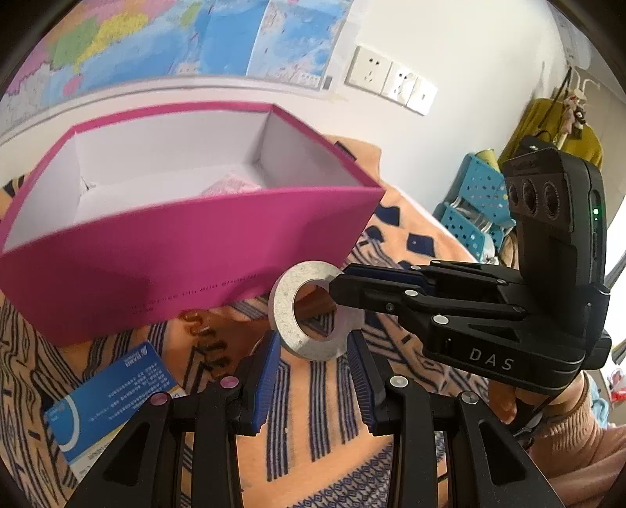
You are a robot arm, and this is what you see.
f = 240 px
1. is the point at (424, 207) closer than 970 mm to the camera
yep
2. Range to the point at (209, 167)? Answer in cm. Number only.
31.0
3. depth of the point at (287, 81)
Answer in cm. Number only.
29.0
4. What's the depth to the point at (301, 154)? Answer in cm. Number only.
25.5
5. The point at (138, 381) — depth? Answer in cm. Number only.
10.4
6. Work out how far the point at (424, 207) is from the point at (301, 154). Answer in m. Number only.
0.651
